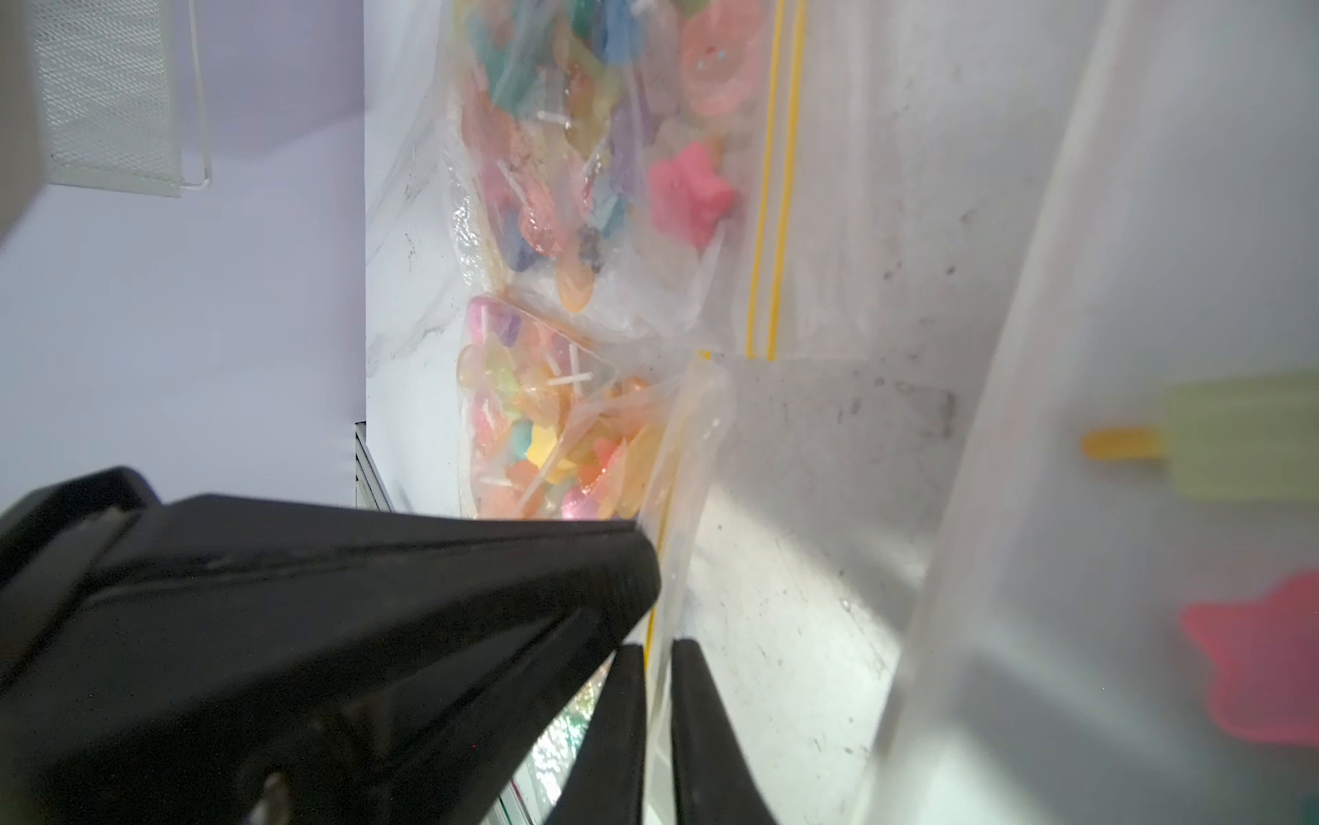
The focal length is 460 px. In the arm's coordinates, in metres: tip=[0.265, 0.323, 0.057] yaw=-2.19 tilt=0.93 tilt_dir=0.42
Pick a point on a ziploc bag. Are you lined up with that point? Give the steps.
Ziploc bag: at (602, 101)
Where the gripper would land if lowered straight down: (771, 603)
Offset right in the picture ≈ -0.053 m
Offset up in the picture ≈ 0.136 m
Picture right, in the arm's axes = (cos(yaw), sin(yaw)) = (cos(-2.19), sin(-2.19)) = (-0.580, -0.814)
Picture up, in the arm's axes = (-sin(yaw), cos(yaw)) = (0.814, -0.580)
Move = offset right × picture right + offset up × picture up = -0.053 × (-0.580, -0.814) + 0.136 × (0.814, -0.580) = (0.141, -0.036) m
New position = tip + move = (0.265, 0.323) + (0.141, -0.036) = (0.406, 0.287) m
Distance to move = √(0.141² + (-0.036)²) = 0.146 m
Lined up (within 0.02 m)? 0.146 ≥ 0.02, so no
